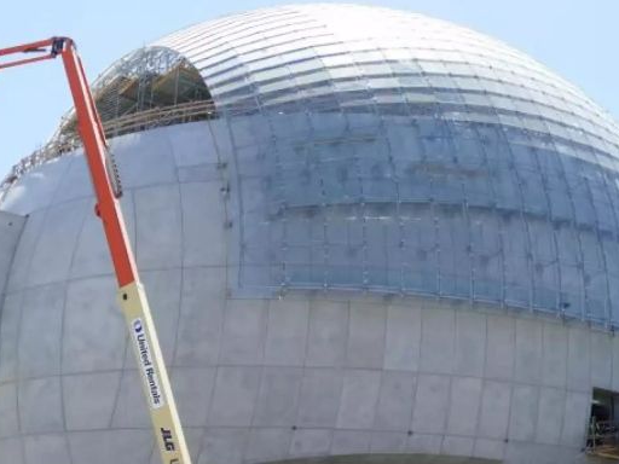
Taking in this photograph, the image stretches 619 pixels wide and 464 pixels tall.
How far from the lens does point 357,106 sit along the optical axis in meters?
34.4

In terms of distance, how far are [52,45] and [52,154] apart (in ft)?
32.2

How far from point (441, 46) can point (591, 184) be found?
657cm

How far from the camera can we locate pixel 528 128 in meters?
36.7

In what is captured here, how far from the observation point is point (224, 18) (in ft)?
131

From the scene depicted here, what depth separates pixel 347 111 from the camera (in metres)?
34.2

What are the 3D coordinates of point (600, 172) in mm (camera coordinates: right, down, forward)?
(9352, -1928, 37715)

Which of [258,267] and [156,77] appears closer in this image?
[258,267]

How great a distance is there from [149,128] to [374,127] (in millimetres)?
6714

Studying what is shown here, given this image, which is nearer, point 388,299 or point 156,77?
point 388,299

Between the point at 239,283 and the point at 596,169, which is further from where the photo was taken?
the point at 596,169

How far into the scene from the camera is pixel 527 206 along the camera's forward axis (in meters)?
34.7

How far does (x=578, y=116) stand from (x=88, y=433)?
18997 millimetres

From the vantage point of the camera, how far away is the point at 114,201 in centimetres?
2309

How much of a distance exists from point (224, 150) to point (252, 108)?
68.3 inches

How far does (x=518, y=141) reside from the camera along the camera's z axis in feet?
118

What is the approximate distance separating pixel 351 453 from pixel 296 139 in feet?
29.0

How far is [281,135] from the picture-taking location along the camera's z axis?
1310 inches

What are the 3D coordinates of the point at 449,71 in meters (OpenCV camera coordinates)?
(4.36, -5.01, 36.84)

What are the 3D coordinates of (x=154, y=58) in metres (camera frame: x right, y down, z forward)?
(-4.98, -5.57, 38.21)

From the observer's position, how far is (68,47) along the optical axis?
27259 millimetres
